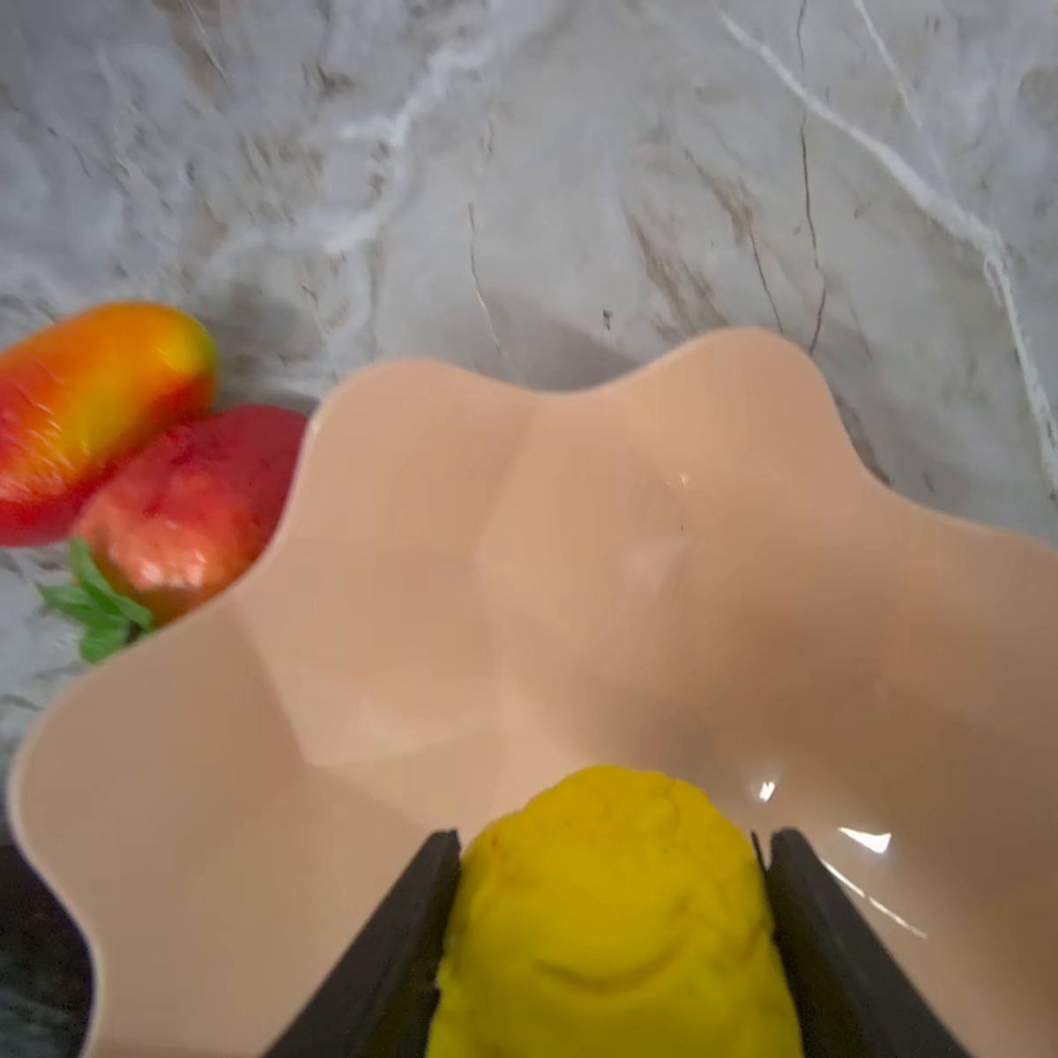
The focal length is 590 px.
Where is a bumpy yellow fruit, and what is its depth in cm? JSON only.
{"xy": [613, 953], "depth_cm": 7.3}
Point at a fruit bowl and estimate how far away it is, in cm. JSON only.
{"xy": [630, 575], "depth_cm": 18.5}
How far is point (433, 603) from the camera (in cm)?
17.1
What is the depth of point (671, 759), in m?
0.188
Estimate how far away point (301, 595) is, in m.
0.151
